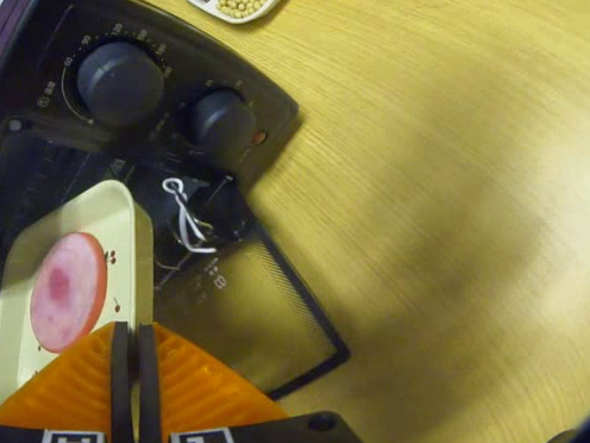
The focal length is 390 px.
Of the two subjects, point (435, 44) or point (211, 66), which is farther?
point (435, 44)

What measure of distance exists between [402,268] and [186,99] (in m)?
0.16

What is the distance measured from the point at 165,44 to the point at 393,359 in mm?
223

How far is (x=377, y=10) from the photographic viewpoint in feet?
0.77

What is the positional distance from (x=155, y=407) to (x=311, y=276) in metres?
0.17

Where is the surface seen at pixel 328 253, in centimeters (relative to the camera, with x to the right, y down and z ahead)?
(2.2, 2.2, 24.6)

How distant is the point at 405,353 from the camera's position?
0.689 feet

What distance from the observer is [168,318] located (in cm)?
30.5

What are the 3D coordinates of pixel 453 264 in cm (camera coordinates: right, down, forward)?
(9.2, 2.9, 20.4)

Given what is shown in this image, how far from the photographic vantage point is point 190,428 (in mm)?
82

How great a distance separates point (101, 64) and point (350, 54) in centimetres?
18.0

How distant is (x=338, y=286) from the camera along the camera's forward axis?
0.24m

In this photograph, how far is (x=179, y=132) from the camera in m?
0.19

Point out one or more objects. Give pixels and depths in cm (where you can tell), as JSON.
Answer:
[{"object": "black toaster oven", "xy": [83, 132], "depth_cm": 15.1}, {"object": "light wood-grain counter", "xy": [488, 144]}, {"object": "cream rectangular tray", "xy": [124, 232]}, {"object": "oven door", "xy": [262, 298], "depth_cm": 25.8}]

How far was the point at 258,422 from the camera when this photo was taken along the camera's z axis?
0.09 m

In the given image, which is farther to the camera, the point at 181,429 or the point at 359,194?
the point at 359,194

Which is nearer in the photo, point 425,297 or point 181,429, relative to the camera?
point 181,429

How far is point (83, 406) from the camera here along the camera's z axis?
0.267 feet
